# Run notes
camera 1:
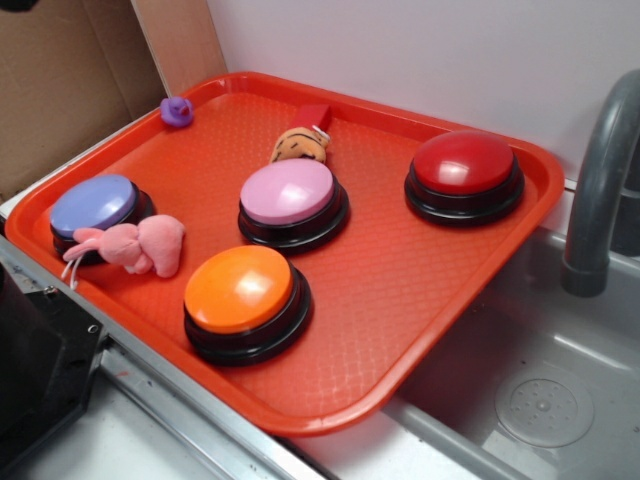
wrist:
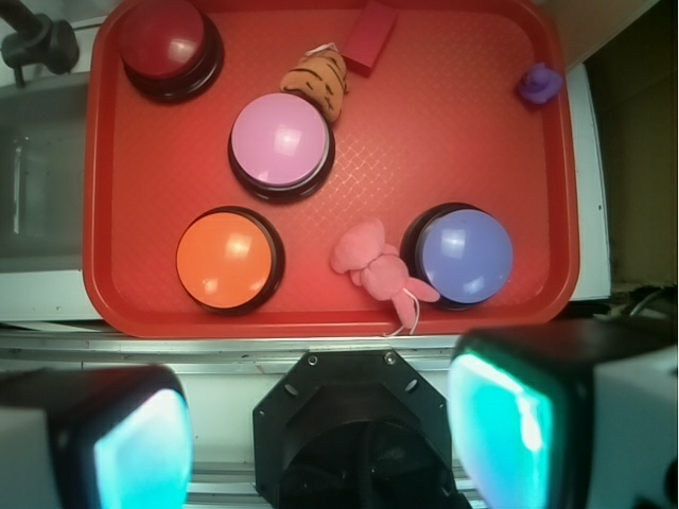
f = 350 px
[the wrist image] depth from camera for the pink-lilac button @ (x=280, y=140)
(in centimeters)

26.2 cm.

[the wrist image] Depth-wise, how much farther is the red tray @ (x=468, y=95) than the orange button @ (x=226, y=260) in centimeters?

4.8 cm.

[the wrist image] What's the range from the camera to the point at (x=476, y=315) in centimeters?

28.2 cm.

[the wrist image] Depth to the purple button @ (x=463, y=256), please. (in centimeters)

26.0 cm.

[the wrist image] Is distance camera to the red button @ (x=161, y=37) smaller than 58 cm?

Yes.

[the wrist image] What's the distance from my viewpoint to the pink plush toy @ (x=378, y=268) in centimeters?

26.8 cm.

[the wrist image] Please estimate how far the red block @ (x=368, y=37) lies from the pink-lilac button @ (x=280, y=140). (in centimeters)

12.7 cm.

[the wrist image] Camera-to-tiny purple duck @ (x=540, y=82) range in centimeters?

27.8 cm.

